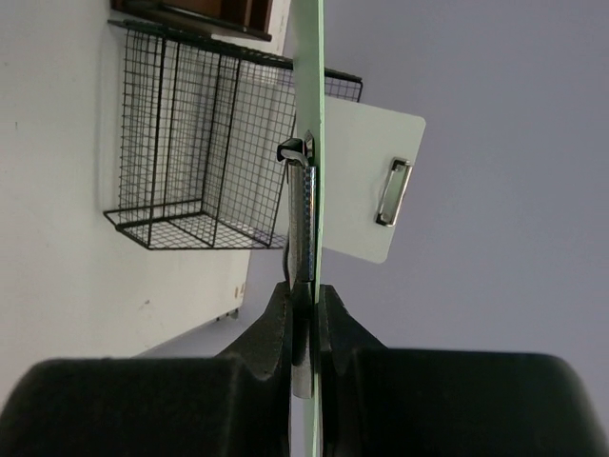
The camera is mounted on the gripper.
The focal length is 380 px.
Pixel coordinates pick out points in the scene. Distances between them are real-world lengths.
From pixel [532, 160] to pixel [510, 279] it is 18.0 centimeters.
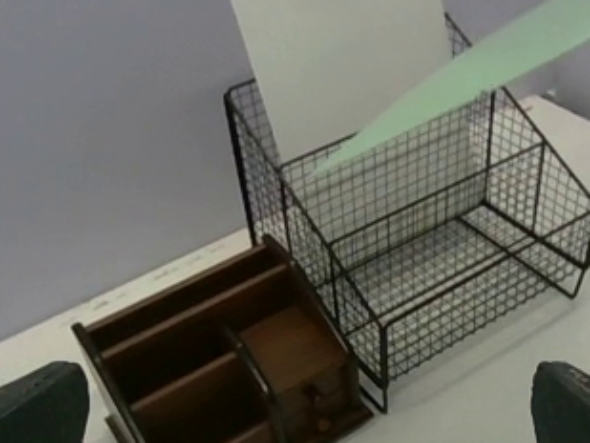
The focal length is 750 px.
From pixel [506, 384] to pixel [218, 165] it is 39.3 centimeters.
